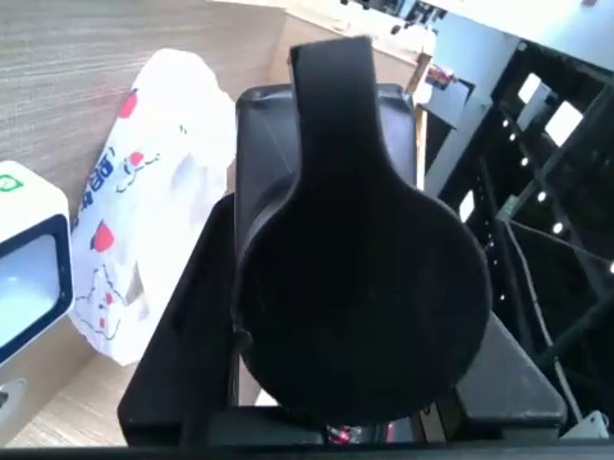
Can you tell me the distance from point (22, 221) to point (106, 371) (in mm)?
377

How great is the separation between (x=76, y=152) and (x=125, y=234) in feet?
0.265

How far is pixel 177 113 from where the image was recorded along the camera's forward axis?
1.174ft

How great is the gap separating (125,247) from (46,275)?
8.7 centimetres

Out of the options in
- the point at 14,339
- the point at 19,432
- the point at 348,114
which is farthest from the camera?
the point at 19,432

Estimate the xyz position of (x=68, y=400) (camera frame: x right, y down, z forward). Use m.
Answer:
(-0.295, 0.212, 0.488)

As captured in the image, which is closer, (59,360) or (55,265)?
(55,265)

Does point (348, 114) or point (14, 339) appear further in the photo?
point (14, 339)

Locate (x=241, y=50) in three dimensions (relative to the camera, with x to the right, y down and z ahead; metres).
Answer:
(-0.096, -0.258, 0.591)

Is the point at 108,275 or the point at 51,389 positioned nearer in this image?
the point at 108,275

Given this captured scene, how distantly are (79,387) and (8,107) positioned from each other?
1.284 feet

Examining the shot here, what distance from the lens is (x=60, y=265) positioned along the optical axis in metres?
0.283

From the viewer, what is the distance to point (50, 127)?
0.296 meters

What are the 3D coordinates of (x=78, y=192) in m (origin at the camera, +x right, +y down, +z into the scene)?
(-0.209, -0.035, 0.364)

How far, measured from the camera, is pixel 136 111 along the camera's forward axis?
352 millimetres

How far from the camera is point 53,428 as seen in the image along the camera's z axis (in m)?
0.455

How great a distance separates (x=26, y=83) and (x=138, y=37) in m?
0.124

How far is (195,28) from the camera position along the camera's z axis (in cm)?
43.5

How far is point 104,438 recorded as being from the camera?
0.473 m

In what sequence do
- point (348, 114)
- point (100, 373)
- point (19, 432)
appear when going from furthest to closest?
point (100, 373)
point (19, 432)
point (348, 114)

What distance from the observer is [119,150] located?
35.2cm

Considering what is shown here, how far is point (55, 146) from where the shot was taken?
1.019 feet

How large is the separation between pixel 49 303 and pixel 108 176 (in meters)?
0.123
